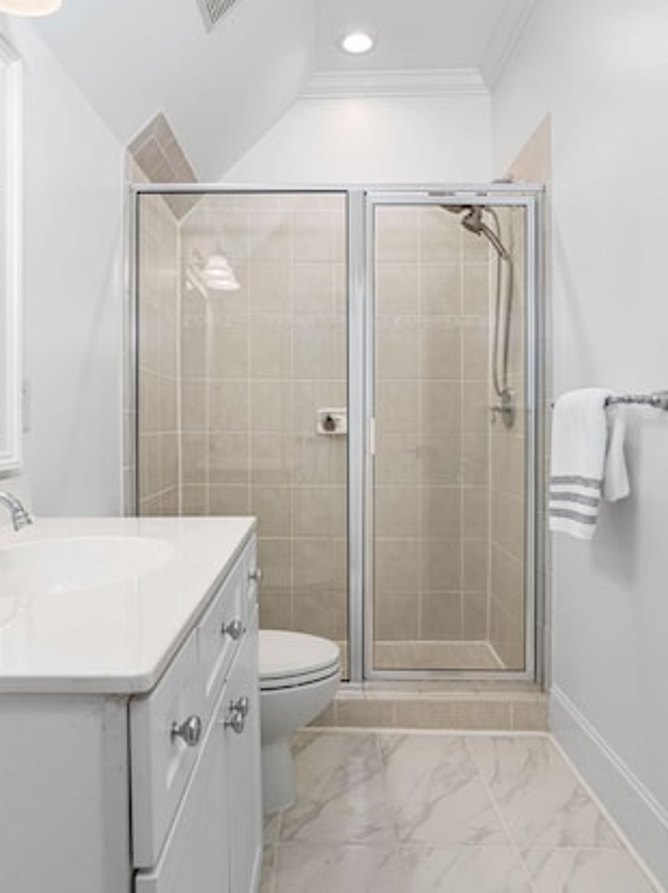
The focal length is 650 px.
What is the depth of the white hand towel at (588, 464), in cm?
160.2
